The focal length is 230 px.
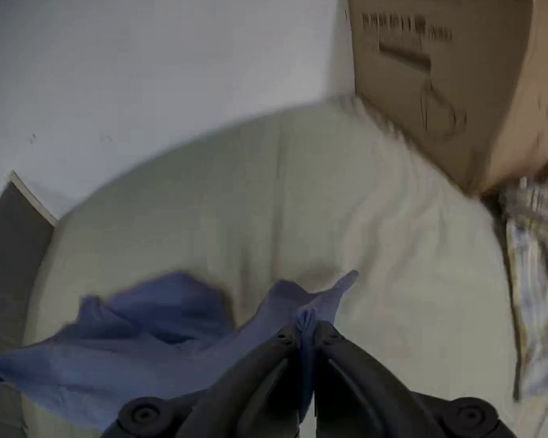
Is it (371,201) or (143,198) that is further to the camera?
(143,198)

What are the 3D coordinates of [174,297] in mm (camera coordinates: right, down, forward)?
(-151, 113, 307)

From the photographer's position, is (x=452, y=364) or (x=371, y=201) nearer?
(x=452, y=364)

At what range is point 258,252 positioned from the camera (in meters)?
0.37

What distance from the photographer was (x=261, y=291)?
320 millimetres

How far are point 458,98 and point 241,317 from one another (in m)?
0.52

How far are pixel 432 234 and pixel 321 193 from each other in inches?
8.34

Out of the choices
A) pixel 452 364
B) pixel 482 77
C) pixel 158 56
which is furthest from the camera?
pixel 158 56

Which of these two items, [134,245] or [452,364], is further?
[134,245]

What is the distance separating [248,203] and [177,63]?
1.771 ft

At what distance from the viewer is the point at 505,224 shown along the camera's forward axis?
24.8 cm

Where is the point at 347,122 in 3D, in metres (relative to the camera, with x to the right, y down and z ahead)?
(0.197, -0.271, 0.573)

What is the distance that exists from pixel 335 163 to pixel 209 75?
508mm

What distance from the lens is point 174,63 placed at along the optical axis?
1.861 ft

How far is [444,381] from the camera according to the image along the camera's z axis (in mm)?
168

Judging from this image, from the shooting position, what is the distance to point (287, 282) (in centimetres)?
31.6

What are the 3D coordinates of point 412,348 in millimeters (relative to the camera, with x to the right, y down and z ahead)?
(165, 159, 210)

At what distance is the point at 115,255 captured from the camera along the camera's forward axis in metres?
0.47

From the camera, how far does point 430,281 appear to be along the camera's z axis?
25.5 cm

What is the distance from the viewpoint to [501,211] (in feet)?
0.89

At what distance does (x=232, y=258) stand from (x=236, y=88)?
1.915 feet

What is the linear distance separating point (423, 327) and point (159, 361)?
0.35 m

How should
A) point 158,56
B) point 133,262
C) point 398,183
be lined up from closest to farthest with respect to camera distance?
point 398,183, point 133,262, point 158,56
